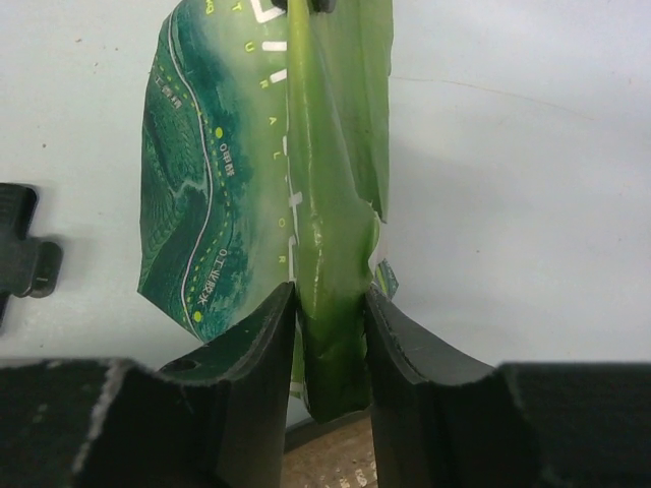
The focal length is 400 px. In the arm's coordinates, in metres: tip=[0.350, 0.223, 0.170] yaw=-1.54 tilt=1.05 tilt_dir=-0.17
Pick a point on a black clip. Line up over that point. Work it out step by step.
Black clip: pixel (31, 261)
Going straight down, the gripper lands at: (326, 291)
Gap right in the image ≈ -0.146 m
Gap up in the image ≈ 0.021 m
Image right, in the arm's axes = (cos(yaw), sin(yaw)) = (cos(-1.54), sin(-1.54)) = (0.031, -1.000)
Image up, in the arm's axes = (-sin(yaw), cos(yaw)) = (1.000, 0.031)
Move = gap right * image right + gap up * image up = -0.146 * (0.031, -1.000) + 0.021 * (1.000, 0.031) = (0.016, 0.147) m
New position = tip + move = (0.350, 0.223) + (0.016, 0.147) = (0.366, 0.370) m
Length of the move = sqrt(0.016^2 + 0.147^2) = 0.148 m
Lined up already (within 0.02 m)? 0.148 >= 0.02, so no
